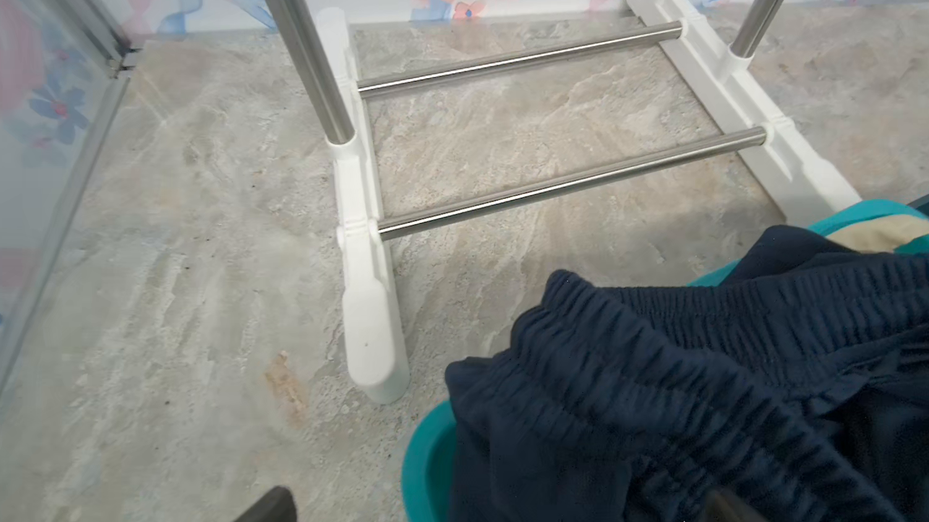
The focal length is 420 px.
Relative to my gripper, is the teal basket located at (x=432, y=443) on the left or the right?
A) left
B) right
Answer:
A
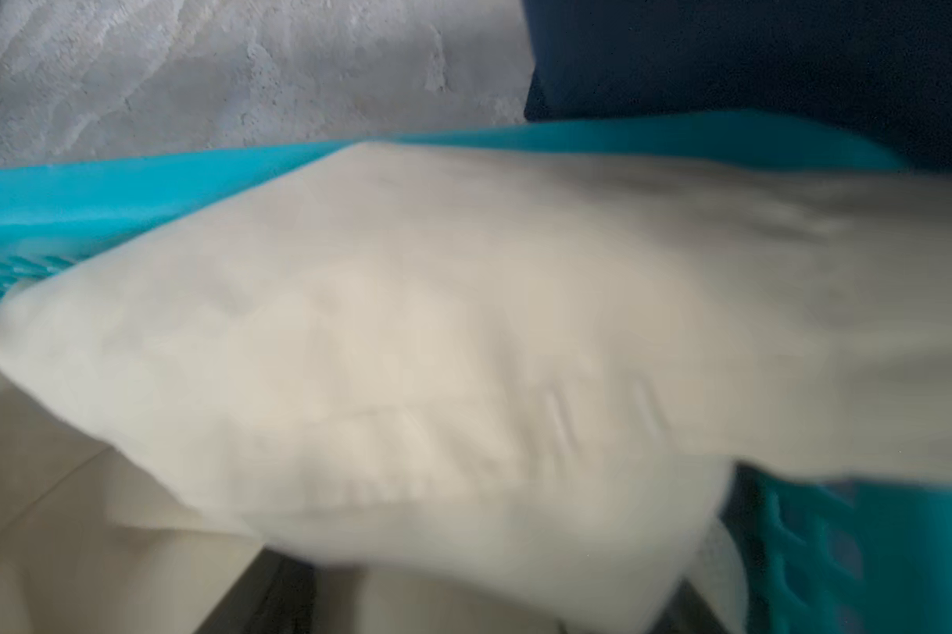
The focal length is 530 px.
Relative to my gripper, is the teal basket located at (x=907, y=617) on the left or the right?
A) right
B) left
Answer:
A
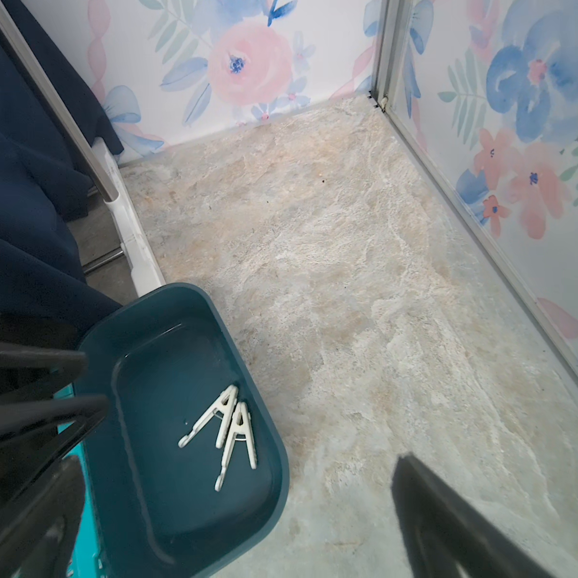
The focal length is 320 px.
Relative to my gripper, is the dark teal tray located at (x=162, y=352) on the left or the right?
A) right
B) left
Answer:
B
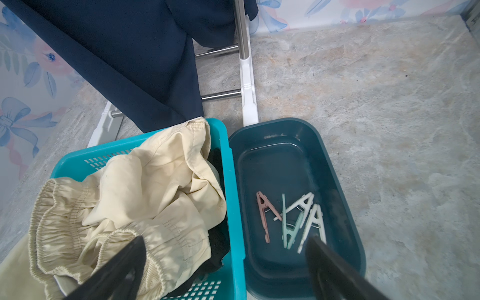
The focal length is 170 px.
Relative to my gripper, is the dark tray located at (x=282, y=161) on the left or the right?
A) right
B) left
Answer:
A
